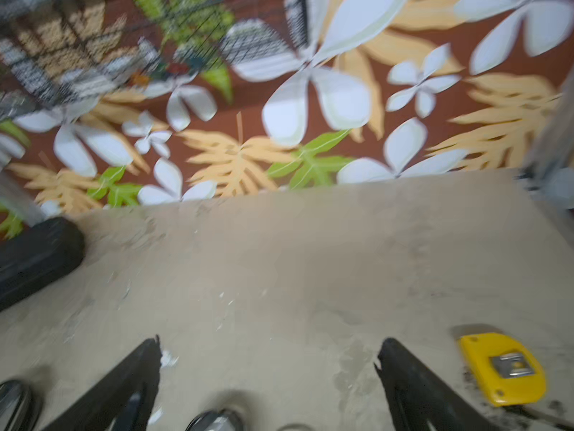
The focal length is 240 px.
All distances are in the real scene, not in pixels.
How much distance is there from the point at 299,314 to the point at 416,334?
14.5 cm

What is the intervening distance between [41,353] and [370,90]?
2.223ft

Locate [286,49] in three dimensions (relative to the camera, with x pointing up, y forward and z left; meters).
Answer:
(0.238, 0.372, 0.002)

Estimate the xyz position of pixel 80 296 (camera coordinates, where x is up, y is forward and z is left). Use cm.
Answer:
(-14.4, 43.4, 39.7)

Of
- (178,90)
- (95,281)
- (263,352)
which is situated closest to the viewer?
(263,352)

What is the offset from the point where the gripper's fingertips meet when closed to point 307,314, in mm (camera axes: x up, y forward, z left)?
(-79, 247, -34)

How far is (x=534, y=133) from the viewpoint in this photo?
437 millimetres

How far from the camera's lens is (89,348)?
36.1cm

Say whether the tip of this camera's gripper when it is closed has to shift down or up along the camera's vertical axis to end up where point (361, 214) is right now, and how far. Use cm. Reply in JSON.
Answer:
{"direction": "up", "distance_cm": 5.2}

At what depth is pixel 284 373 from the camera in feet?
0.981

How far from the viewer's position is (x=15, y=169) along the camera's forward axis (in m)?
0.565

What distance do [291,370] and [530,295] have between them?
0.985ft

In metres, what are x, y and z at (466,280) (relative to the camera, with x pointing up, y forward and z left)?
(-0.080, 0.340, -0.236)

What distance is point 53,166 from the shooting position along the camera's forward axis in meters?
0.550

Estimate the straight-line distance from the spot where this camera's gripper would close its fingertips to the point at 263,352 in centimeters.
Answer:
25.4

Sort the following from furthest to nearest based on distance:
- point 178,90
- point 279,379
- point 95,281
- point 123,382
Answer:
1. point 95,281
2. point 178,90
3. point 279,379
4. point 123,382

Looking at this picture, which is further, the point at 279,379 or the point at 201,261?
the point at 201,261

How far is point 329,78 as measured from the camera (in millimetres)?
396

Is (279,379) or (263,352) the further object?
(263,352)

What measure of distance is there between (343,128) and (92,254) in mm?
586

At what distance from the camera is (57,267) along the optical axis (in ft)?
1.481

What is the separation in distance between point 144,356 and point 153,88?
0.468 metres

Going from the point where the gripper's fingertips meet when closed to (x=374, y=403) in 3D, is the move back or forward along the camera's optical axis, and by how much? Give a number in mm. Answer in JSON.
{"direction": "forward", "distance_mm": 173}

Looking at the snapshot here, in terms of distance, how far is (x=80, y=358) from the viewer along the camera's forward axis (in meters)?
0.352

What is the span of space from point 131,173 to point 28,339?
348 millimetres

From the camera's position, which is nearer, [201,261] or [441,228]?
[441,228]

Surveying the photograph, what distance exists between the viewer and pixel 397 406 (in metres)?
0.087
